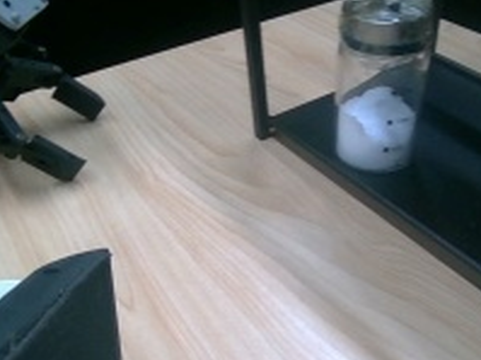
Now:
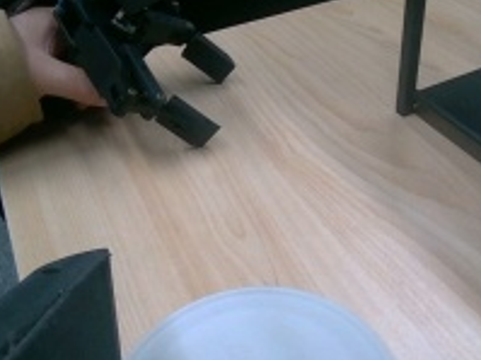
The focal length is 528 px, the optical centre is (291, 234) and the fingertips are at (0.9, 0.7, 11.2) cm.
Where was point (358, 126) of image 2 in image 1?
[220, 152]
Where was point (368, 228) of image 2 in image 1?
[219, 242]
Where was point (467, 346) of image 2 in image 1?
[300, 337]
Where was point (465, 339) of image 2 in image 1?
[297, 332]
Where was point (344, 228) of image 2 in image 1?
[197, 244]
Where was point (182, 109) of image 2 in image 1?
[45, 147]
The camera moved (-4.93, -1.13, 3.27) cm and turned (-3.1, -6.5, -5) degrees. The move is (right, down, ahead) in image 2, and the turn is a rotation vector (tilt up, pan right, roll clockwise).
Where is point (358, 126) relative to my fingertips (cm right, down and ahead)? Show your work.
In image 1: (220, 152)
Lens distortion: small
Without the rotation = (220, 152) rotated by (3.1, 6.5, 5) degrees = (289, 120)
Disparity in x = 289 − 358 = -69 px
Pixels from centre = 289 − 291 = -2 px
Depth = (focal length × move right − pixels from centre × move ahead) / disparity = (528 × (-4.93) − (-2) × 3.27) / (-69) = (-2603.04 − (-6.54)) / (-69) = -2596.5 / (-69) = 37.6 cm
Right of the camera = (x − centre x) × depth / focal length = (358 − 291) × 37.6 / 528 = 4.8 cm
Down from the camera = (y − centre y) × depth / focal length = (126 − 234) × 37.6 / 528 = -7.7 cm
From the fingertips = (right, down, depth) − fingertips = (4.8, -7.7, 37.6) − (0.9, 0.7, 11.2) = (3.9, -8.4, 26.4) cm
Between the fingers? no
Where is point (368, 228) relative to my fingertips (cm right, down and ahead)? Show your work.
In image 1: (219, 242)
Lens distortion: small
Without the rotation = (219, 242) rotated by (3.1, 6.5, 5) degrees = (280, 210)
Disparity in x = 280 − 368 = -88 px
Pixels from centre = 280 − 291 = -11 px
Depth = (focal length × move right − pixels from centre × move ahead) / disparity = (528 × (-4.93) − (-11) × 3.27) / (-88) = (-2603.04 − (-35.97)) / (-88) = -2567.07 / (-88) = 29.2 cm
Right of the camera = (x − centre x) × depth / focal length = (368 − 291) × 29.2 / 528 = 4.3 cm
Down from the camera = (y − centre y) × depth / focal length = (228 − 234) × 29.2 / 528 = -0.3 cm
From the fingertips = (right, down, depth) − fingertips = (4.3, -0.3, 29.2) − (0.9, 0.7, 11.2) = (3.4, -1.0, 18.0) cm
Between the fingers? no
